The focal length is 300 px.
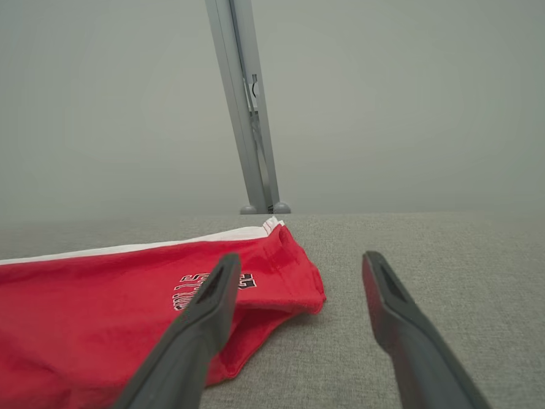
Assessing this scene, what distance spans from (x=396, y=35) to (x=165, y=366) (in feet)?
1.90

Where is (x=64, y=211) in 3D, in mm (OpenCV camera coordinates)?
(-567, 22, 864)

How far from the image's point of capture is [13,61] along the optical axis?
0.68 meters

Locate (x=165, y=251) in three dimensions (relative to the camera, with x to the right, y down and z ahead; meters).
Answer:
(-0.095, 0.042, 0.273)

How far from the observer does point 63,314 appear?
0.21 meters

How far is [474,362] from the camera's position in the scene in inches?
6.34

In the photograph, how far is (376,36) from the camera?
50.8cm

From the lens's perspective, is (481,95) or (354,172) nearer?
(481,95)

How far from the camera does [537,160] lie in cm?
51.9

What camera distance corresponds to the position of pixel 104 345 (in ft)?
0.60

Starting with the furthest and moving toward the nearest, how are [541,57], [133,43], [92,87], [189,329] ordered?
[92,87] → [133,43] → [541,57] → [189,329]

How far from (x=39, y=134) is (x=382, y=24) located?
77.7 cm

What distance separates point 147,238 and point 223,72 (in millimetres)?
370

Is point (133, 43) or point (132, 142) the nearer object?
point (133, 43)

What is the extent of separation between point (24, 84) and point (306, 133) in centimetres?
62.2

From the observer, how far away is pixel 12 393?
6.09 inches

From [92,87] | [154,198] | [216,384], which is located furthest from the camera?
[154,198]

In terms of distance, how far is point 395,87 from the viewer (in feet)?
1.75

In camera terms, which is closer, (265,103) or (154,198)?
(265,103)

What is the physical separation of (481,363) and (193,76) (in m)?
0.62

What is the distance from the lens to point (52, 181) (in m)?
0.82

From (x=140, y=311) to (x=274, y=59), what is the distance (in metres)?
0.49

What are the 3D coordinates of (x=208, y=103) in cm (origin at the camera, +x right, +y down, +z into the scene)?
(-12.6, -19.6, 62.8)
